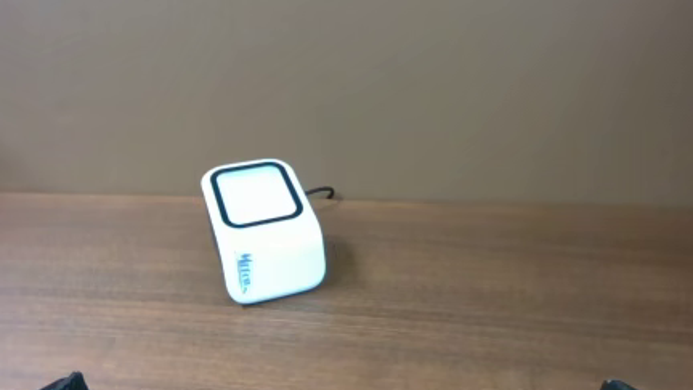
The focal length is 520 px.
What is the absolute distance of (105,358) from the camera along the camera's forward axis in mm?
387

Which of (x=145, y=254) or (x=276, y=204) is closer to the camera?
(x=276, y=204)

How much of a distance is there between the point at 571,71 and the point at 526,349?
0.31m

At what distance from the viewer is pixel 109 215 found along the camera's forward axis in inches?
24.83

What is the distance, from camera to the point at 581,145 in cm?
57.6

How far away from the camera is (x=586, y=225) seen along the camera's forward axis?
55.8 cm

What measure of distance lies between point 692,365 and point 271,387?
29.8 cm

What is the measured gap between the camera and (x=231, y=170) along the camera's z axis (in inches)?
19.83

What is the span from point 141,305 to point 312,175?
26.2 centimetres

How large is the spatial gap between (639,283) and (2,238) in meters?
0.66

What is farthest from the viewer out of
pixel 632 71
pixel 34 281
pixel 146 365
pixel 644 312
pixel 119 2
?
pixel 119 2

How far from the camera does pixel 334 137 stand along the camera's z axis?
614mm

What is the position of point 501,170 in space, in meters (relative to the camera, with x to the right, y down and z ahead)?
(0.178, -0.027, 0.601)

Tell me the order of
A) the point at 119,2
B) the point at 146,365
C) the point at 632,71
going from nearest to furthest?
the point at 146,365 → the point at 632,71 → the point at 119,2

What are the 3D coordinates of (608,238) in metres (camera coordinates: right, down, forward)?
(0.268, 0.044, 0.531)

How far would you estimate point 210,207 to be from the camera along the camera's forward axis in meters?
0.46

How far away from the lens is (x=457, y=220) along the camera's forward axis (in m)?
0.58

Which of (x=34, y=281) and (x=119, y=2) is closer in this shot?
(x=34, y=281)

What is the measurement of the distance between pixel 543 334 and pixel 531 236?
0.525 ft

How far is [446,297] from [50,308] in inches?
13.72

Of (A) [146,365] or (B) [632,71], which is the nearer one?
(A) [146,365]

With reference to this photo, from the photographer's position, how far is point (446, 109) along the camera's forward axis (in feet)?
1.91

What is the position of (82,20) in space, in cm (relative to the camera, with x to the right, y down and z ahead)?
(-30.4, -20.1, 60.0)
